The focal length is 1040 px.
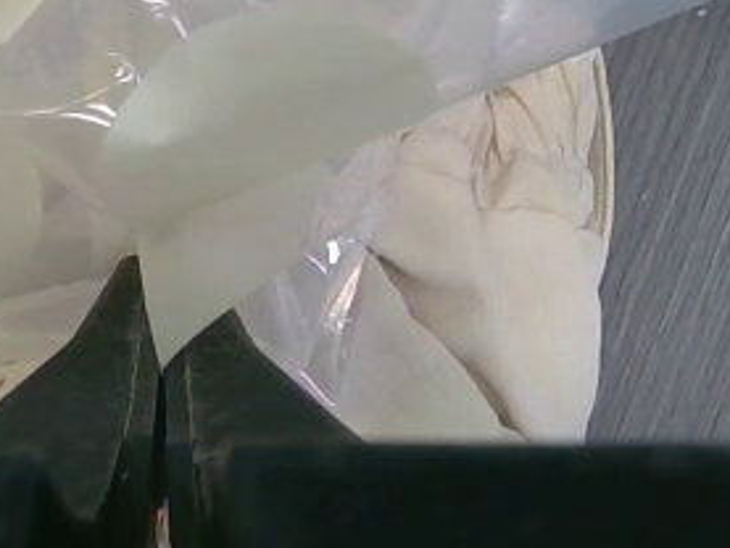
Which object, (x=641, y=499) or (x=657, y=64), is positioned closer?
(x=641, y=499)

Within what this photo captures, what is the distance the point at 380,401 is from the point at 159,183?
0.203 feet

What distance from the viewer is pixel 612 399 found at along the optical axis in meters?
0.252

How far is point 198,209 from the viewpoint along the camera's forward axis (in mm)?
136

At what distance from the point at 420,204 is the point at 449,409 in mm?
35

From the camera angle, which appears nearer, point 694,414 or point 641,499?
point 641,499

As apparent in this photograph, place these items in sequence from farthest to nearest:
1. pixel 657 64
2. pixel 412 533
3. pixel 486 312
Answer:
pixel 657 64 → pixel 486 312 → pixel 412 533

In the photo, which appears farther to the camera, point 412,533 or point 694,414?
point 694,414

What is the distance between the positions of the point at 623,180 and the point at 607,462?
0.706ft

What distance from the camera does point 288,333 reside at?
168 mm

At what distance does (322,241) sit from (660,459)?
0.135m

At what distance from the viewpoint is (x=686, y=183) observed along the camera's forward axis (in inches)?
9.94

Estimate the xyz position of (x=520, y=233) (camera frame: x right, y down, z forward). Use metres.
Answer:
(0.026, -0.007, 0.186)

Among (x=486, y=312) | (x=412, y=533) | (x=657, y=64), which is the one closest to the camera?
(x=412, y=533)

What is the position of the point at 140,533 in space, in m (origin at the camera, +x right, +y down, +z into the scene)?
(-0.018, 0.020, 0.082)

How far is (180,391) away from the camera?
0.096 meters

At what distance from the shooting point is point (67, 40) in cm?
15.1

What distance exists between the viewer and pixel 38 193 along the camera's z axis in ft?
0.490

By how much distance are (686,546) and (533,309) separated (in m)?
0.153

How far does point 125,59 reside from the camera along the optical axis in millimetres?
153

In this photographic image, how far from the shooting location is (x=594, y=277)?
197 millimetres

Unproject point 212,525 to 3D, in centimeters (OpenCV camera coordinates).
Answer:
(-0.6, 1.0, 4.1)
